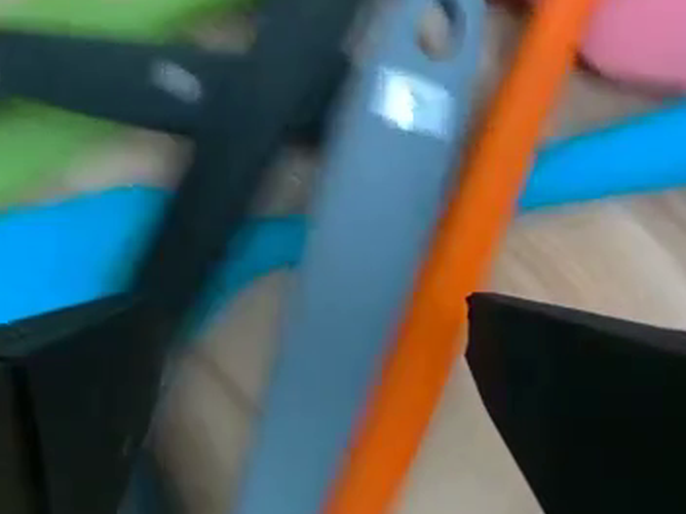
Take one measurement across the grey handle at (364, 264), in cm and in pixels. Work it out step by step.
Physical size ≈ 2.2 cm
Edge pixels: (304, 249), (414, 278)
Apparent size = √((414 - 304)² + (278 - 249)²) = 114 px
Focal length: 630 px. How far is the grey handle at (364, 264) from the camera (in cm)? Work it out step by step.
Depth = focal length · physical size / apparent size = 630 · 2.2 / 114 = 12.2 cm
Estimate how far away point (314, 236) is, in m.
0.120
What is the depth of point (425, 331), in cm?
12.1
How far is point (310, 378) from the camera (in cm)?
12.1
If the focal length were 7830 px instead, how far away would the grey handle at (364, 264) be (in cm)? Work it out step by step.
Depth = focal length · physical size / apparent size = 7830 · 2.2 / 114 = 151.1 cm
